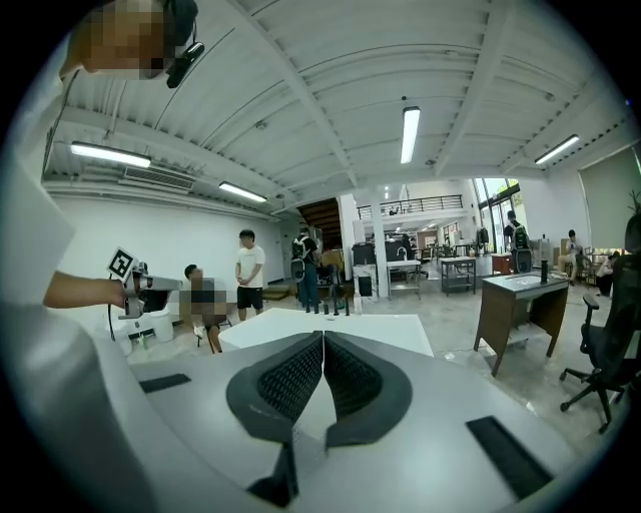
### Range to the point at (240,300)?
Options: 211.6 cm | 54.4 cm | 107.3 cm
211.6 cm

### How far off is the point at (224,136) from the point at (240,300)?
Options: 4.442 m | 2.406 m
2.406 m

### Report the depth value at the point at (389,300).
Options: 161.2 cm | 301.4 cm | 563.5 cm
301.4 cm

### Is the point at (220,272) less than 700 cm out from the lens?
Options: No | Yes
Yes

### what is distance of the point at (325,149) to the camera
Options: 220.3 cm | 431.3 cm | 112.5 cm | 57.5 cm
220.3 cm

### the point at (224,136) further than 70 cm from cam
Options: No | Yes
Yes

